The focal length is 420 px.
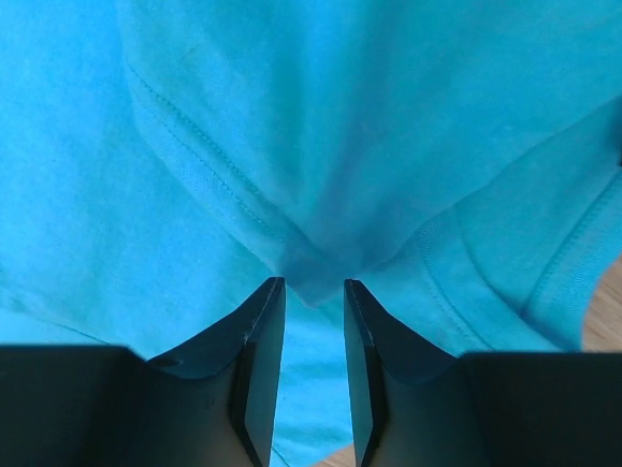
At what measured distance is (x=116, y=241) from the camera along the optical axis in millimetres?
161

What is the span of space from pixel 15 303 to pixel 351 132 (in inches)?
6.20

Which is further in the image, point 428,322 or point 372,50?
point 428,322

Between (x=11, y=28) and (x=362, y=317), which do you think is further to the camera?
(x=11, y=28)

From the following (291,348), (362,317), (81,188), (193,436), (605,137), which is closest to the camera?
(193,436)

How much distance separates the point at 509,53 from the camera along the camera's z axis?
11.8 cm

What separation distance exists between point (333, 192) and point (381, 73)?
41 millimetres

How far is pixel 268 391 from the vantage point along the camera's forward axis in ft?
0.347

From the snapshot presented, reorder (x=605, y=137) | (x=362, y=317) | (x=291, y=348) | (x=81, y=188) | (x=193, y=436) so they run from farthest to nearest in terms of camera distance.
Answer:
(x=291, y=348)
(x=81, y=188)
(x=605, y=137)
(x=362, y=317)
(x=193, y=436)

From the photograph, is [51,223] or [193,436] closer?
[193,436]

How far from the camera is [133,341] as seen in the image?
18.5cm

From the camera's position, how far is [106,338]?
7.27 inches

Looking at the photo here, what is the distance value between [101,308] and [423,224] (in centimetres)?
13.6

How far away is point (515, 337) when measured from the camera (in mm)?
167

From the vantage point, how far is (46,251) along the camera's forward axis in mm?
165

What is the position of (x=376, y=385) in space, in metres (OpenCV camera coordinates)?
(0.010, 0.024, 0.066)

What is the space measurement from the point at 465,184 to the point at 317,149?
5.0 cm

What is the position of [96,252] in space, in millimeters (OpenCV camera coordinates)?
(-83, 8, 164)

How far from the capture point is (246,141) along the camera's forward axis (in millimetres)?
131

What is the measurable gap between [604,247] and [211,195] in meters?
0.138

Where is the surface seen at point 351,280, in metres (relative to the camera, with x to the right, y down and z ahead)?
(0.014, 0.016, 0.139)

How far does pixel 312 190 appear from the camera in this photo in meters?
0.142

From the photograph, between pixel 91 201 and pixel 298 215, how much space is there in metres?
0.076
